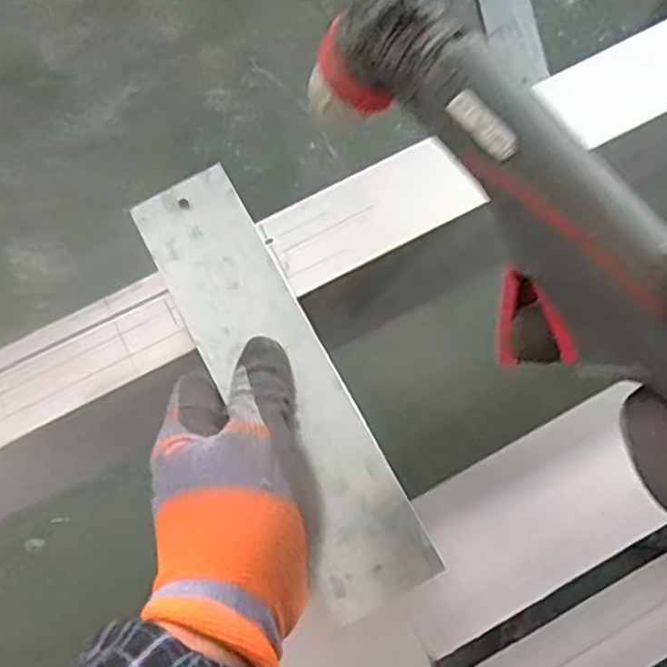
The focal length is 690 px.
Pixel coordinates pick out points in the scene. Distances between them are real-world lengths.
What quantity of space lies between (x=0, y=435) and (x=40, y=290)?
396 mm

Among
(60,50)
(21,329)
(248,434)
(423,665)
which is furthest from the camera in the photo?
(60,50)

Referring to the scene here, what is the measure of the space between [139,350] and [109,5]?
2.000ft

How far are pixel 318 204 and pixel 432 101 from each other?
0.170m

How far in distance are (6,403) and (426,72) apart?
275 millimetres

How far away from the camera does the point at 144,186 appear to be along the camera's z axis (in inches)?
29.09

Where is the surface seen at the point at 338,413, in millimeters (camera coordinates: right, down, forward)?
(2, 41, 349)

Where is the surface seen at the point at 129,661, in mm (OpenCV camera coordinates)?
(-70, 112, 236)

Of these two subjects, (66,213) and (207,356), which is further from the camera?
(66,213)

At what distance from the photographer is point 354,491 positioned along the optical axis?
13.28 inches

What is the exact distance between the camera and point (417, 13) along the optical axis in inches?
8.65

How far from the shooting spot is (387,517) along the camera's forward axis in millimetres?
332

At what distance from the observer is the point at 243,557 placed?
0.887ft

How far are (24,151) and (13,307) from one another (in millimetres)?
178

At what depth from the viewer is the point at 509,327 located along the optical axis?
0.250m

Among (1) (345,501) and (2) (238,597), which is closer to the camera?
(2) (238,597)

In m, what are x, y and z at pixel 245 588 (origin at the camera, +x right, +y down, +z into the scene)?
(-0.034, 0.099, 0.267)

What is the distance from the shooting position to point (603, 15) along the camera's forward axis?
78.6 centimetres

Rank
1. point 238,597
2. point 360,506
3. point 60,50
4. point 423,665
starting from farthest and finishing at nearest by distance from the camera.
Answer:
point 60,50 > point 423,665 > point 360,506 > point 238,597

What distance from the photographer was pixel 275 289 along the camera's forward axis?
0.368m

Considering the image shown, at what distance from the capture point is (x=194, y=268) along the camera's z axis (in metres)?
0.373

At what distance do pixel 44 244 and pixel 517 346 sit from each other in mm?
614
